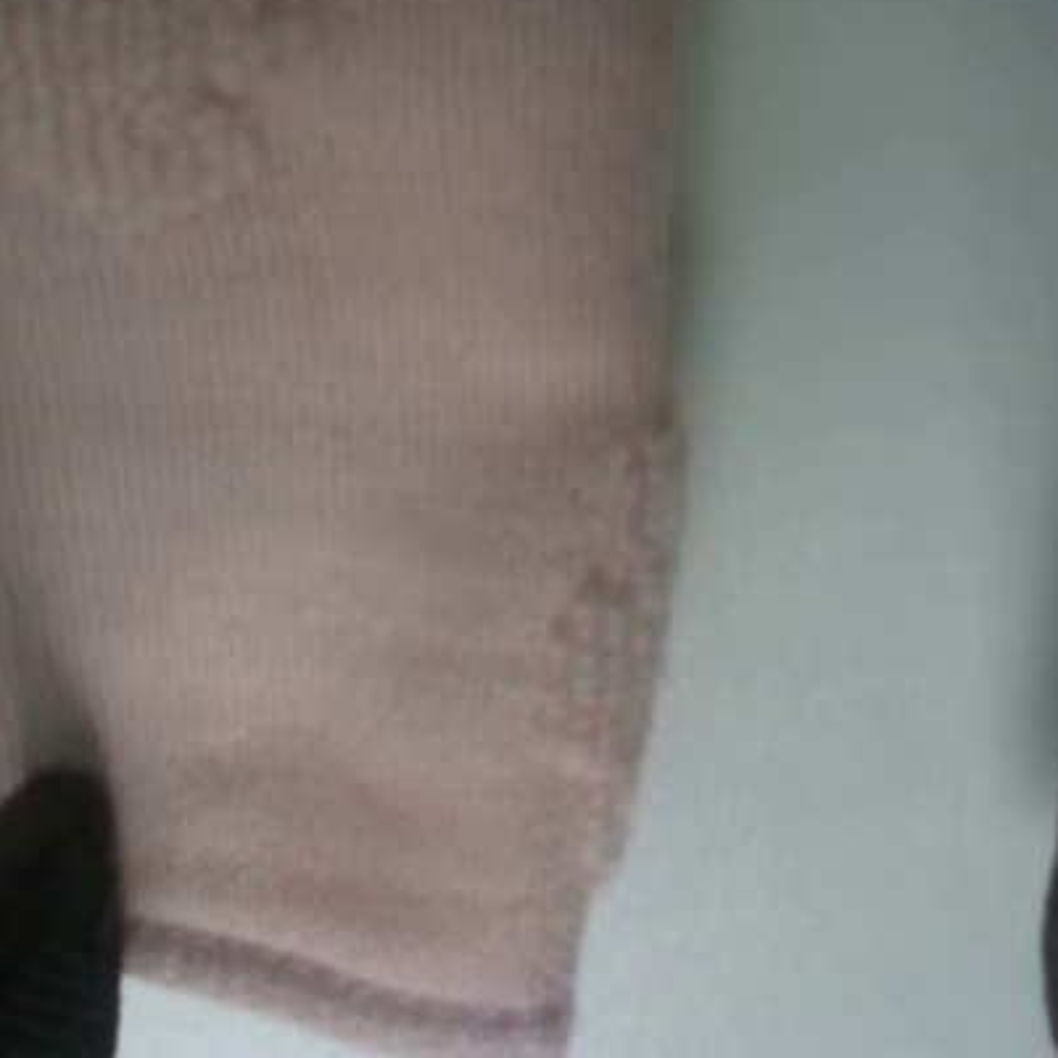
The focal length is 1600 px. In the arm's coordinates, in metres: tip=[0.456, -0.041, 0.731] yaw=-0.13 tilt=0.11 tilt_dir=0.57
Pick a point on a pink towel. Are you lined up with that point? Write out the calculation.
Pink towel: pixel (167, 167)
Spot straight below the gripper: (562, 822)
Offset right in the image ~ -0.025 m
Offset up in the image ~ 0.052 m
Image right, in the arm's axes = (cos(yaw), sin(yaw)) = (cos(-0.13), sin(-0.13)) = (0.992, -0.130)
Image up, in the arm's axes = (-sin(yaw), cos(yaw)) = (0.130, 0.992)
Move = offset right * image right + offset up * image up = -0.025 * (0.992, -0.130) + 0.052 * (0.130, 0.992) = (-0.018, 0.055) m
Goal = tip + move = (0.456, -0.041) + (-0.018, 0.055) = (0.438, 0.014) m
Length of the move = sqrt((-0.018)**2 + 0.055**2) = 0.058 m
Lined up (within 0.02 m)? 0.058 >= 0.02, so no
